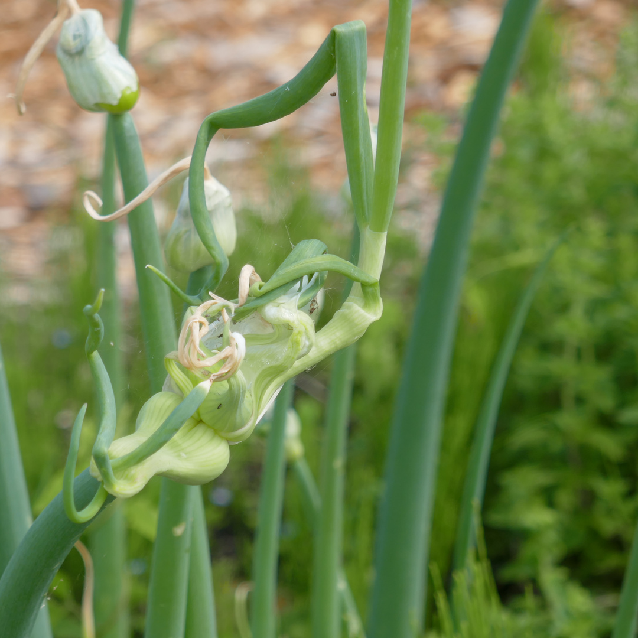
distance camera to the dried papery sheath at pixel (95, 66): 12 inches
